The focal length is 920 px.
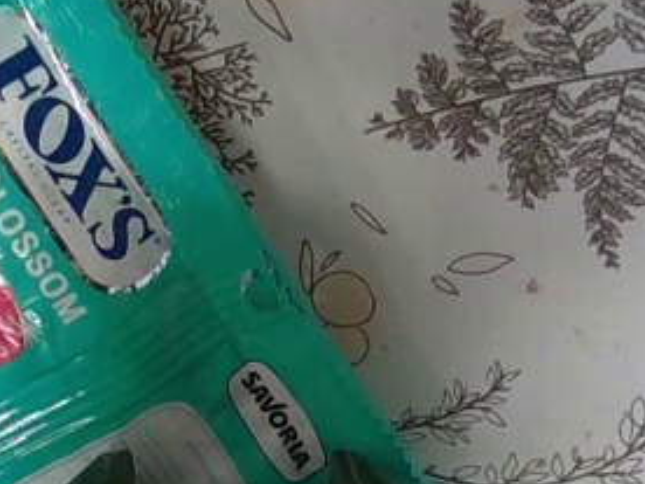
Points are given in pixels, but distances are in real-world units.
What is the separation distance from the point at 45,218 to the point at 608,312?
8.3cm

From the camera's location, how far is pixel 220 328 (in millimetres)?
130

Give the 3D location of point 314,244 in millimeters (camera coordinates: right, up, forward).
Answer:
(-1, -1, 145)

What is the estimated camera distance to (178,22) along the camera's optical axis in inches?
5.48

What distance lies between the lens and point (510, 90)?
0.133 metres

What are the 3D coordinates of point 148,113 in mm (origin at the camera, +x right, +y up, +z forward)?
(-23, 16, 121)

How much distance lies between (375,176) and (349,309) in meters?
0.022

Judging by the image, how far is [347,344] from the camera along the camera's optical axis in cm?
14.9

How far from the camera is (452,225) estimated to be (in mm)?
140

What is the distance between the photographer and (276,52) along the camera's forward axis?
13.8 cm

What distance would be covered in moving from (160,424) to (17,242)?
0.034m

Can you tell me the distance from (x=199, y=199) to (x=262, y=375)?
2.7 centimetres

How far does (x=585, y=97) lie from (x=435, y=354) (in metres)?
0.044

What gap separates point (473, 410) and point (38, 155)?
78mm

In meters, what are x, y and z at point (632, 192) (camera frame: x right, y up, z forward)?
(0.043, 0.006, 0.134)

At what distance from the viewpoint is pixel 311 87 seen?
0.138 metres

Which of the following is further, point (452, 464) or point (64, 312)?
point (452, 464)

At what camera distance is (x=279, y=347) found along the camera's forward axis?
0.430 ft

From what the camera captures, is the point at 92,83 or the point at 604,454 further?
the point at 604,454

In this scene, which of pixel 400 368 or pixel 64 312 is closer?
pixel 64 312

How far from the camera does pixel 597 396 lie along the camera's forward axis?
0.144 m
